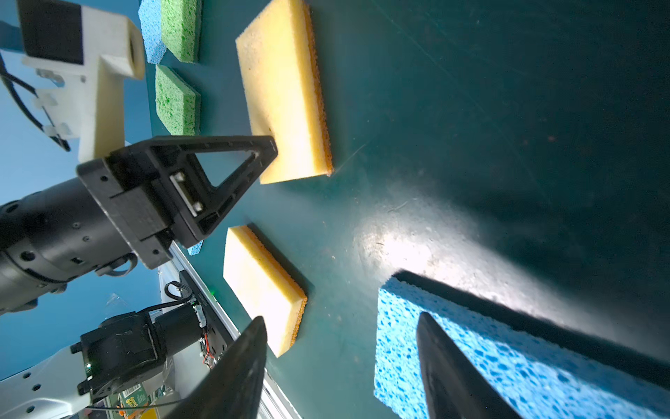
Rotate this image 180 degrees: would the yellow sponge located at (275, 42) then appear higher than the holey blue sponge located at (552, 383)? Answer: no
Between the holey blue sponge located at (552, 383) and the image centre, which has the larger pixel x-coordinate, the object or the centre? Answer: the object
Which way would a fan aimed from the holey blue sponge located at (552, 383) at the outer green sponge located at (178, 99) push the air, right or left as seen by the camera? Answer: left
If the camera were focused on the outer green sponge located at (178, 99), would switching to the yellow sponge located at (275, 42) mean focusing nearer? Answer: yes
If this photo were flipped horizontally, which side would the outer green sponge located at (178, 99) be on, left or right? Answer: right
